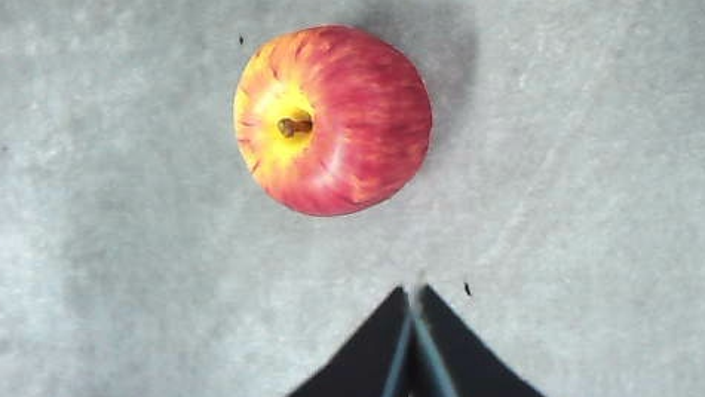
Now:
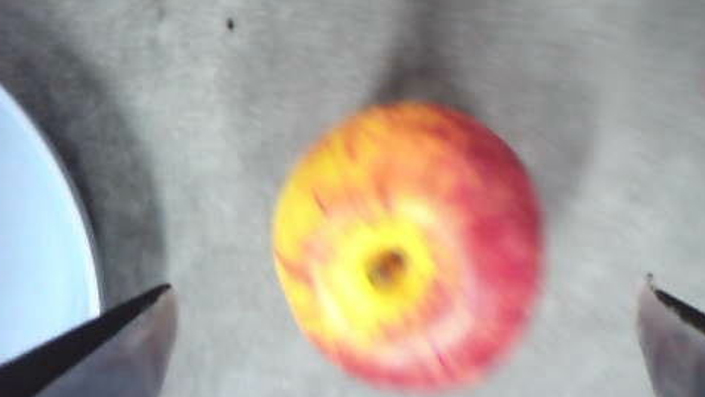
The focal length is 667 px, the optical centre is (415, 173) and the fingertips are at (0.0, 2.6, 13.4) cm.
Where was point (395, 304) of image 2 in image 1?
[299, 145]
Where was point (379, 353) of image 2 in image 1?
[294, 180]
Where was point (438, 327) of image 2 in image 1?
[325, 153]
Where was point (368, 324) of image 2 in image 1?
[285, 163]
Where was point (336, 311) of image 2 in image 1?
[266, 160]
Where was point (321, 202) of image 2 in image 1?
[247, 91]
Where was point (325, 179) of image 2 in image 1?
[246, 75]
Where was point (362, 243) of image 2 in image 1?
[275, 110]
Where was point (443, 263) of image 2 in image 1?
[316, 106]
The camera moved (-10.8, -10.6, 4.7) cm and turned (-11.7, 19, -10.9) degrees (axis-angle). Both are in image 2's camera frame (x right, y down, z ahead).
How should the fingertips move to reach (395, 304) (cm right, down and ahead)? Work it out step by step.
Same point in image 1: (299, 145)
Lens distortion: small
With the camera's turn undone = (299, 145) rotated by (11.7, -19, 10.9) degrees = (62, -56)
Parallax in y = -56 - 304 = -360 px
Pixels from centre = -56 - 173 = -229 px
Depth = (focal length × move down - pixels from centre × move ahead) / parallax = (667 × (-10.6) - (-229) × 4.7) / (-360) = (-7070.2 - (-1076.3)) / (-360) = -5993.9 / (-360) = 16.6 cm
Right of the camera = (x - centre x) × depth / focal length = (395 - 415) × 16.6 / 667 = -0.5 cm
Down from the camera = (y - centre y) × depth / focal length = (304 - 173) × 16.6 / 667 = 3.3 cm
From the fingertips = (right, down, depth) - fingertips = (-0.5, 3.3, 16.6) - (0.0, 2.6, 13.4) = (-0.5, 0.7, 3.2) cm
Between the fingers? no
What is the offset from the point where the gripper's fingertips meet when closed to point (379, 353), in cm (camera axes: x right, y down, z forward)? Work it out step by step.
Same point in image 1: (294, 180)
Lens distortion: small
With the camera's turn undone = (294, 180) rotated by (11.7, -19, 10.9) degrees = (51, -17)
Parallax in y = -17 - 353 = -370 px
Pixels from centre = -17 - 173 = -190 px
Depth = (focal length × move down - pixels from centre × move ahead) / parallax = (667 × (-10.6) - (-190) × 4.7) / (-370) = (-7070.2 - (-893)) / (-370) = -6177.2 / (-370) = 16.7 cm
Right of the camera = (x - centre x) × depth / focal length = (379 - 415) × 16.7 / 667 = -0.9 cm
Down from the camera = (y - centre y) × depth / focal length = (353 - 173) × 16.7 / 667 = 4.5 cm
From the fingertips = (right, down, depth) - fingertips = (-0.9, 4.5, 16.7) - (0.0, 2.6, 13.4) = (-0.9, 1.9, 3.3) cm
Between the fingers? no
